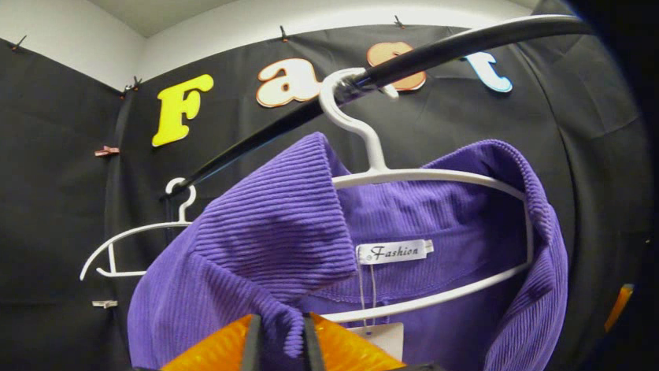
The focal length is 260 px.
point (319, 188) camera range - 12.5 cm
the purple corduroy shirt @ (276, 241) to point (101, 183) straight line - 107.8 cm
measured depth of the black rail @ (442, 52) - 13.3 cm
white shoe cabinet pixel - white shoe cabinet not visible
